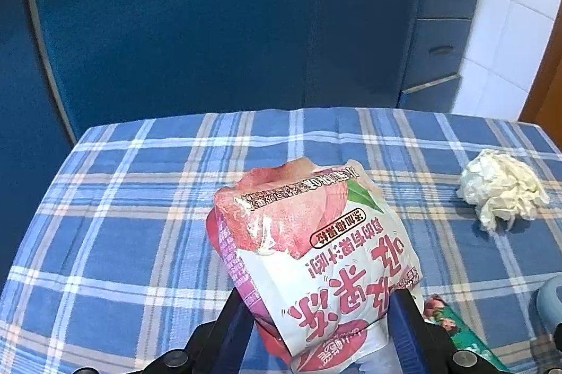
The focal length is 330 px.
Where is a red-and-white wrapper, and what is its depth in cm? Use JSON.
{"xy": [312, 244], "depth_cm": 10.5}
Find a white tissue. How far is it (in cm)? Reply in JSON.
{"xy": [503, 186], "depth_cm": 20.6}
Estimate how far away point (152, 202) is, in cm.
22.4
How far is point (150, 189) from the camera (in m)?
0.233
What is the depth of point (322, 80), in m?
0.691
